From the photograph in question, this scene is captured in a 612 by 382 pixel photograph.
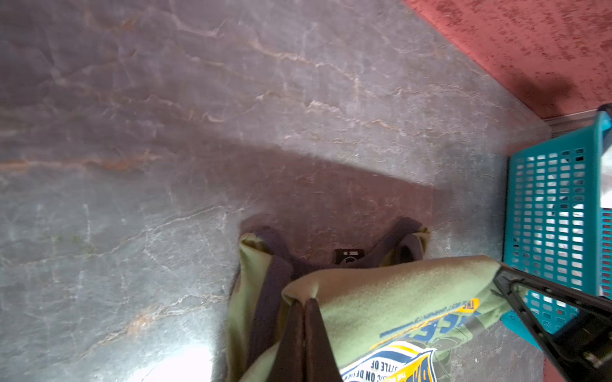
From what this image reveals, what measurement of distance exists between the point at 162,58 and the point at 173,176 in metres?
0.079

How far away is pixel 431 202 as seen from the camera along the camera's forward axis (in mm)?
288

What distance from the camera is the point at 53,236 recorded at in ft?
0.414

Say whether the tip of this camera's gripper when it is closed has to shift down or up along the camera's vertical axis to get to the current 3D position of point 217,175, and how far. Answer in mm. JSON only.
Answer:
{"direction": "up", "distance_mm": 61}

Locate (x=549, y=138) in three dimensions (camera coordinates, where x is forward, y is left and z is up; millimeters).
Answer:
(484, -555, 108)

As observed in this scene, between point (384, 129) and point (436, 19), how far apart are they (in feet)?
0.631

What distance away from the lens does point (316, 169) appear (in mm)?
209

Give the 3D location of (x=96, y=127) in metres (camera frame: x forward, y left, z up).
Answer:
(0.136, 0.132, 0.037)

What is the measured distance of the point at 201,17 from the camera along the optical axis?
0.166m

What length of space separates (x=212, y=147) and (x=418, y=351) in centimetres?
27.2

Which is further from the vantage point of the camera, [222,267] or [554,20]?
[554,20]

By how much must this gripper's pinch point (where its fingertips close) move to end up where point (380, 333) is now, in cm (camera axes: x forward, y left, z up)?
(4.2, -4.9, -3.4)

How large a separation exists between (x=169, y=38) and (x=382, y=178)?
22.8 centimetres

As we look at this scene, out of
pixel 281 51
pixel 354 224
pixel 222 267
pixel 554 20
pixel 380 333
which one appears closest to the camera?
pixel 380 333

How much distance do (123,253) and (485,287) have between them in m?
0.301

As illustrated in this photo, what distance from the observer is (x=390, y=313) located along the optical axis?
5.50 inches

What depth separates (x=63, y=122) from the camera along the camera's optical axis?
0.425ft

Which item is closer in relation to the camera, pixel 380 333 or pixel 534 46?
pixel 380 333

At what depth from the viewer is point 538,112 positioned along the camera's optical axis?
1.507ft

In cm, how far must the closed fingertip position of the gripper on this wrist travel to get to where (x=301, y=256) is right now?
10.5

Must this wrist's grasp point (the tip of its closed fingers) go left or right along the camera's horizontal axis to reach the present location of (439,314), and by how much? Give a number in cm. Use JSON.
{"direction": "right", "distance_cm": 10.8}

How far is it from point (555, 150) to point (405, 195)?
275mm

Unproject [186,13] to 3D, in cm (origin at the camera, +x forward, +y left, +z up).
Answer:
(16.1, 8.8, 12.4)

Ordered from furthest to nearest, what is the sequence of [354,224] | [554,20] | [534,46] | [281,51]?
[534,46]
[554,20]
[354,224]
[281,51]

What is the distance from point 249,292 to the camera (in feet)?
0.546

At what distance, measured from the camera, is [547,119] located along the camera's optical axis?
48.2cm

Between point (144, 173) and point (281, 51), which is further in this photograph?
point (281, 51)
